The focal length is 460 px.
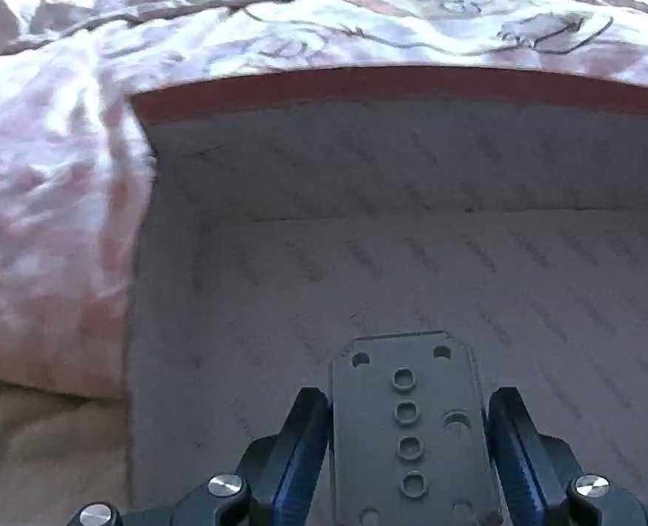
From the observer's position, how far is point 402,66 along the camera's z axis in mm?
130

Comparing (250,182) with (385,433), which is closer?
(385,433)

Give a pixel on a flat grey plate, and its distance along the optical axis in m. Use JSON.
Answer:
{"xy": [412, 451], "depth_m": 0.107}

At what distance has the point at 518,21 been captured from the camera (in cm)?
28.4

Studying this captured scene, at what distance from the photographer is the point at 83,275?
200mm

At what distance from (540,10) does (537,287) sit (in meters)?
0.25

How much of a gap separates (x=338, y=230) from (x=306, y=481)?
0.13 metres

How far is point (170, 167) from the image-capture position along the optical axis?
0.17 meters

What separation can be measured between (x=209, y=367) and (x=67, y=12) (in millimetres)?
489

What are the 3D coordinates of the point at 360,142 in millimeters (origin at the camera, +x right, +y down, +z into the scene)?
(13, -45, 166)

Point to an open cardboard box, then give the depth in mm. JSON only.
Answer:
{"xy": [471, 244], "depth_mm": 202}

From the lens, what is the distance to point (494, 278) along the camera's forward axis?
194 mm

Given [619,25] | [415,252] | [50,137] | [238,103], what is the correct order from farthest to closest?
[619,25] → [50,137] → [415,252] → [238,103]

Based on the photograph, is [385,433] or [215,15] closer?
[385,433]

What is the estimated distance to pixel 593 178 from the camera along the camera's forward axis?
0.18m

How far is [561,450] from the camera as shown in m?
0.08

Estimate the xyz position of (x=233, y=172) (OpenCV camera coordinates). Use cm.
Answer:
(-3.7, -3.6, 18.0)

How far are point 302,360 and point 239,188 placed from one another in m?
0.08

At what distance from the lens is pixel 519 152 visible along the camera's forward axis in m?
0.17
